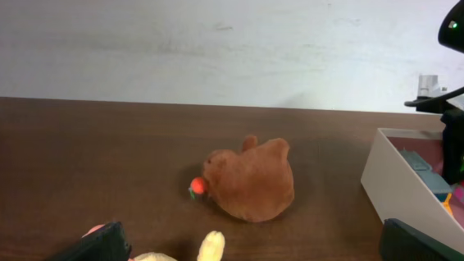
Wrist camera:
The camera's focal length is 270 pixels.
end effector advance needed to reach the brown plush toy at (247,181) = 6.9 inches
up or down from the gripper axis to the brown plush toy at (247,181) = down
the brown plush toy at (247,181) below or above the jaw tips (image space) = above
